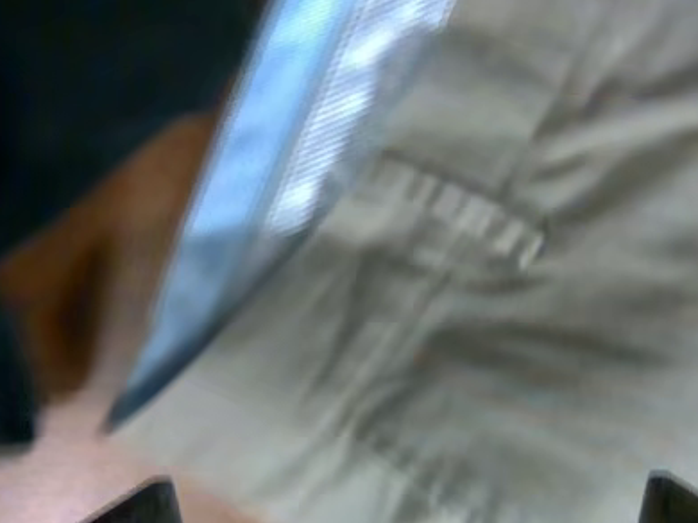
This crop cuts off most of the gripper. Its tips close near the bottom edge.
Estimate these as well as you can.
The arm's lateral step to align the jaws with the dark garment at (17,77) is 10 cm left.
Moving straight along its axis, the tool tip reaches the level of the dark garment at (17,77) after 8 cm.
